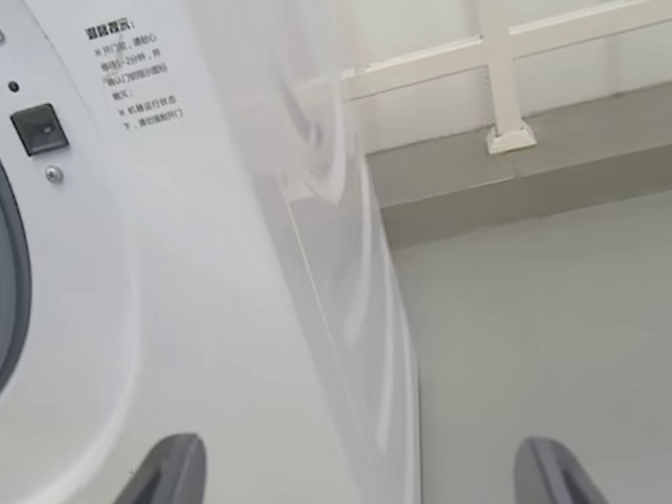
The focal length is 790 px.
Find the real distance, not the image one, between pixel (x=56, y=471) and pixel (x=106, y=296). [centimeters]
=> They're about 14.0 centimeters apart.
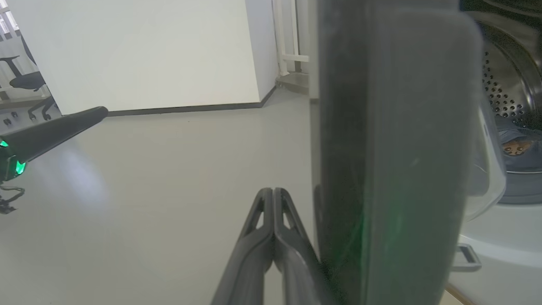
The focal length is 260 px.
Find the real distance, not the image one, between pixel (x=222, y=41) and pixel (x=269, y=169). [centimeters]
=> They're about 104.8 centimeters apart.
